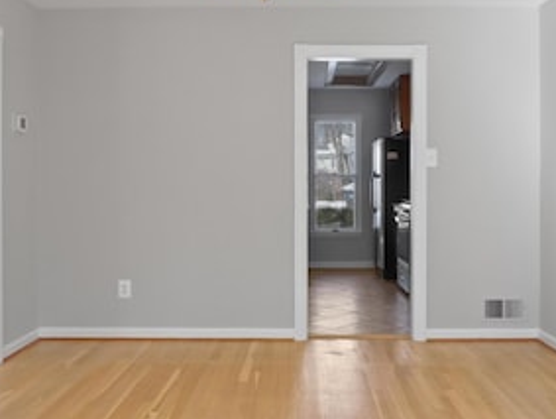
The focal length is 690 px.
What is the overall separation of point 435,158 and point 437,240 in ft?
2.09

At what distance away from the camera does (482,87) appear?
526cm

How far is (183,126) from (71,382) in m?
2.10

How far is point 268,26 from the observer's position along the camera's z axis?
5.31m

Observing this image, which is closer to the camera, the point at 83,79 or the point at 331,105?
the point at 83,79

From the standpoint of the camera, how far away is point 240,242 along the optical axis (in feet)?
17.6

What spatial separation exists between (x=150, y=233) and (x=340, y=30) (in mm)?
2155

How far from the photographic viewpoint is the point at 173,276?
5.37m

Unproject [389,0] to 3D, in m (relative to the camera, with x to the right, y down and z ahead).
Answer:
(0.84, -1.56, 5.10)

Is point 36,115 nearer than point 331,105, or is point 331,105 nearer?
point 36,115

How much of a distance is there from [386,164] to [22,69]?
4.72 metres

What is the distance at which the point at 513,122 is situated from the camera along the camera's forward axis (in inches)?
207

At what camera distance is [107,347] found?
203 inches

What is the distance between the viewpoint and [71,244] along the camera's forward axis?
17.7ft

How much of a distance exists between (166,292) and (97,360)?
84cm

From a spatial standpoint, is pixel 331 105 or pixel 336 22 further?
pixel 331 105

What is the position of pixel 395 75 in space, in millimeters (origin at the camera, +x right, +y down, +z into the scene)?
(1474, -1670, 8526)

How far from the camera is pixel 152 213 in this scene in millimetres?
5375

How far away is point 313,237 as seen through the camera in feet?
33.3

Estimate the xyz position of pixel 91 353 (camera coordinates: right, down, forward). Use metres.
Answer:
(-1.33, 1.02, 4.97)

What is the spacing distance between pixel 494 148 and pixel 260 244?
1.95m
